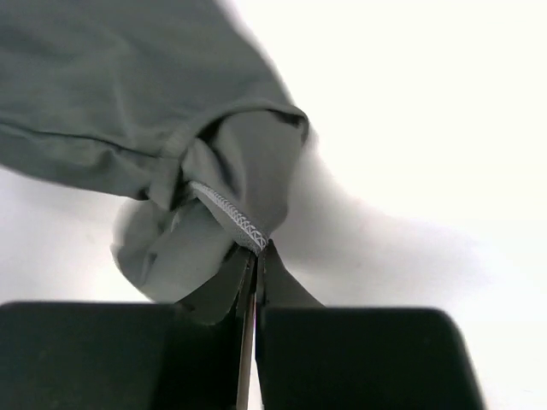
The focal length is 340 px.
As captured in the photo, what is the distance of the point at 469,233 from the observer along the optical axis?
0.251 m

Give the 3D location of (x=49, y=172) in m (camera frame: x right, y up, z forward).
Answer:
(-0.175, 0.029, 0.259)

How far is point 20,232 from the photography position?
0.356 metres

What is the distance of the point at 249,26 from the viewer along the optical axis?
265 mm

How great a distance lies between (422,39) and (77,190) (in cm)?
33.1

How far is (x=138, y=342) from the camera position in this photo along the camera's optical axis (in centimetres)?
3.1

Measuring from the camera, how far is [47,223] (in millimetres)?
345

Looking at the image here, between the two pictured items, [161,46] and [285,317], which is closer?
[285,317]

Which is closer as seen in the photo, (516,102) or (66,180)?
(516,102)

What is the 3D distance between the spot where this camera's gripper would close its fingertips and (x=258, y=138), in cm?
9.5

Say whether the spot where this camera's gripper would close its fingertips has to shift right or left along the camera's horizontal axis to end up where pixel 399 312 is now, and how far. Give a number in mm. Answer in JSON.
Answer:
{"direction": "right", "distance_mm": 19}

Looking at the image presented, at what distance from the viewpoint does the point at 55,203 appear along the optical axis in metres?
0.338

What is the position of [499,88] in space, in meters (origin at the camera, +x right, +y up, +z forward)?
(0.158, 0.085, 0.232)

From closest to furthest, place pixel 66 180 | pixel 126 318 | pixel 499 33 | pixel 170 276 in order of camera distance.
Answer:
1. pixel 126 318
2. pixel 170 276
3. pixel 499 33
4. pixel 66 180

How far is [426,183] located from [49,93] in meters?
0.306

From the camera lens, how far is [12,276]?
14.52 inches

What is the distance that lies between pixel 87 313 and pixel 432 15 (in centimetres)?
28.2

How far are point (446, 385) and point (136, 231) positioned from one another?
11.55 inches

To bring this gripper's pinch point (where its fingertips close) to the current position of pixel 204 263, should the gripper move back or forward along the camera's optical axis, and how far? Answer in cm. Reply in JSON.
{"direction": "forward", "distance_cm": 3.0}

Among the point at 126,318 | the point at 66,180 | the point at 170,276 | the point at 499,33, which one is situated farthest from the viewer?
the point at 66,180

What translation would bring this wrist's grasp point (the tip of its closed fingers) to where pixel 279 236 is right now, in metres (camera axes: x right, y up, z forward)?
(0.011, -0.006, 0.138)

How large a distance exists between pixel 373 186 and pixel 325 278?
8.6cm

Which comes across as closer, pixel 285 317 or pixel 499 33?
pixel 285 317

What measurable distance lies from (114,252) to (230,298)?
290 millimetres

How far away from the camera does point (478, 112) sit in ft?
0.777

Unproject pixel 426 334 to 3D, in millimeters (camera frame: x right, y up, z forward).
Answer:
(15, -12, 32)

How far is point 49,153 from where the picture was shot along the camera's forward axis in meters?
0.252
